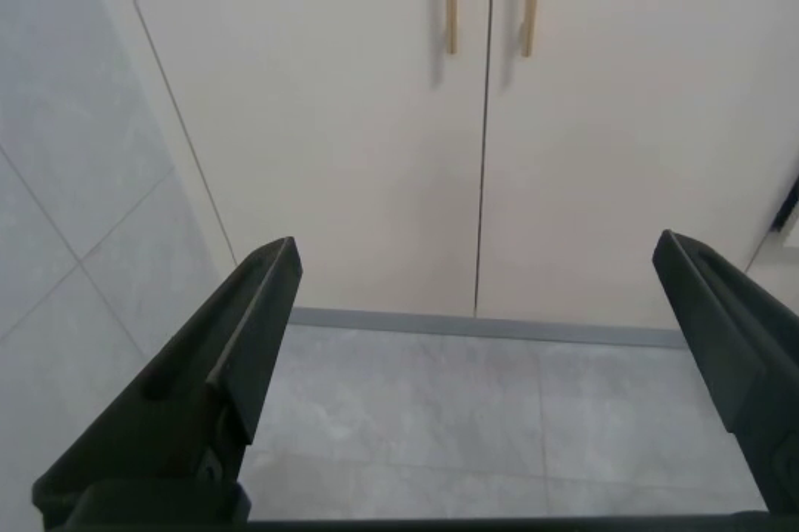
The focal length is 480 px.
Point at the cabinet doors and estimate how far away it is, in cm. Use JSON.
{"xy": [342, 133], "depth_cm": 64.0}
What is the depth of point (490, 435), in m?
0.824
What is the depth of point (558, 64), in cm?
56.1
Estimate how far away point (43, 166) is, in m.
0.477
